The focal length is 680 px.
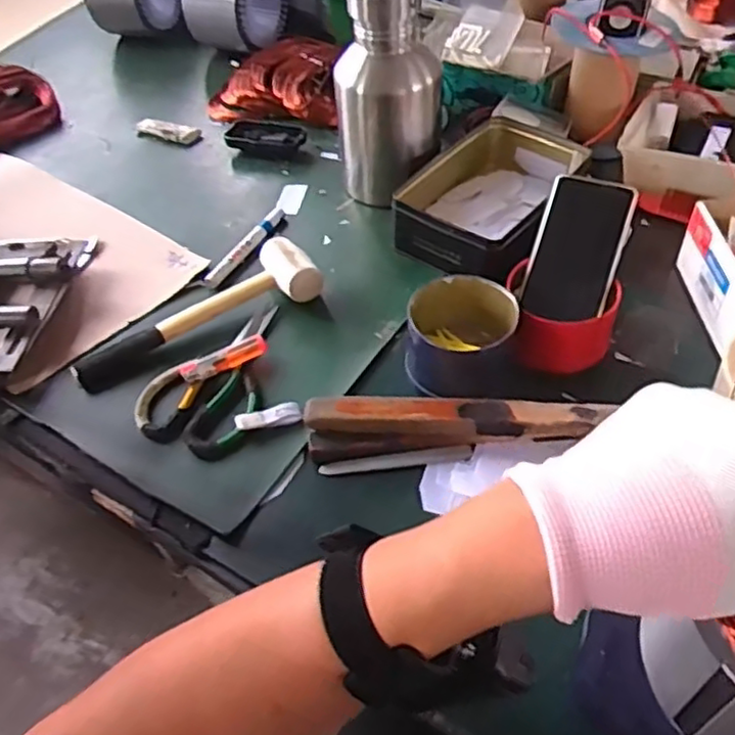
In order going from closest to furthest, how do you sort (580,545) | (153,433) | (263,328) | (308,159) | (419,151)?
(580,545) < (153,433) < (263,328) < (419,151) < (308,159)

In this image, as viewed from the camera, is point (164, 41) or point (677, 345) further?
point (164, 41)

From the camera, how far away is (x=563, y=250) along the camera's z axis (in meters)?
0.653

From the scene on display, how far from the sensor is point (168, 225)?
105.2cm

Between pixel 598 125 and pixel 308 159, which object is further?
pixel 308 159

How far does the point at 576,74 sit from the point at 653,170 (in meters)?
0.180

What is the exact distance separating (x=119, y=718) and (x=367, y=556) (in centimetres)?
12.6

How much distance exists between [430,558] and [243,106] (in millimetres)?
914

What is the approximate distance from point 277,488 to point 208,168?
2.076ft

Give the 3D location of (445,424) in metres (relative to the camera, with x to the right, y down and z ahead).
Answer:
(0.066, 0.048, 0.581)

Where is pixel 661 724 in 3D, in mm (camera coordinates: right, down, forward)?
(181, 220, 423)

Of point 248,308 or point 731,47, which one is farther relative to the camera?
point 731,47

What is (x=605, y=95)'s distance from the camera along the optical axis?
0.806 m

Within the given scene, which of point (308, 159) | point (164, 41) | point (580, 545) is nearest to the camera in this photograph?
point (580, 545)

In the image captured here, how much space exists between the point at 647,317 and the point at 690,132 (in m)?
0.307

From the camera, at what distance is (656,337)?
68.9 centimetres

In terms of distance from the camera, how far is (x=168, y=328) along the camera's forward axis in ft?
2.297

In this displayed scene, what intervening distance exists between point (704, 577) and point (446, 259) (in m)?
0.532

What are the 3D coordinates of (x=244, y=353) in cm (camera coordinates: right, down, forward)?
(-12.0, -1.4, 67.3)

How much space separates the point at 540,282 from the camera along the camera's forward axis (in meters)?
0.658

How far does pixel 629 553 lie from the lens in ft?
0.809

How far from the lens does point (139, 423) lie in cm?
62.9

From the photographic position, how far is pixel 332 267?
2.542ft
